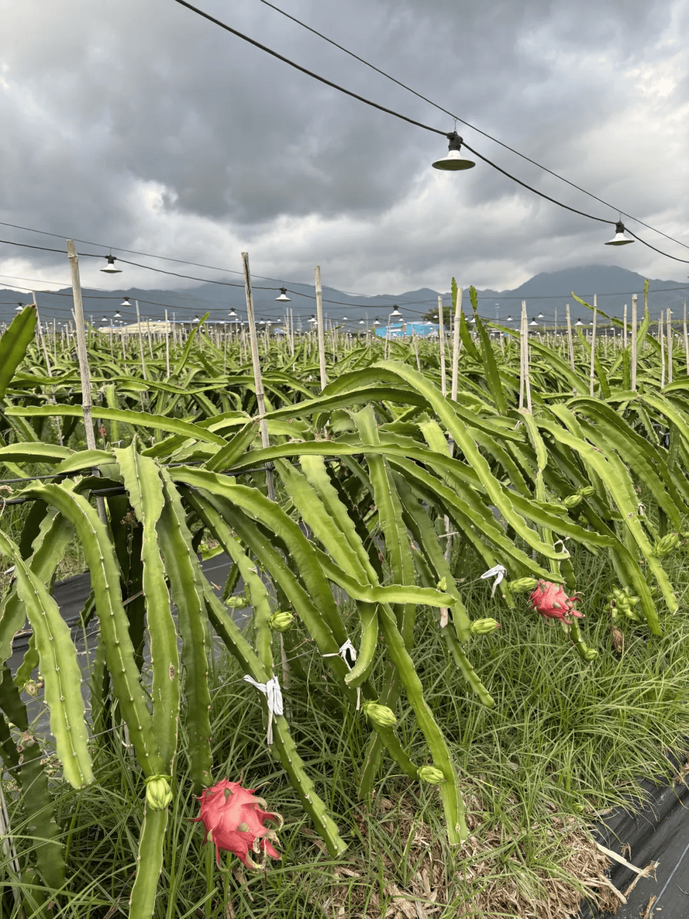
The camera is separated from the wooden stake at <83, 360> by 230cm.
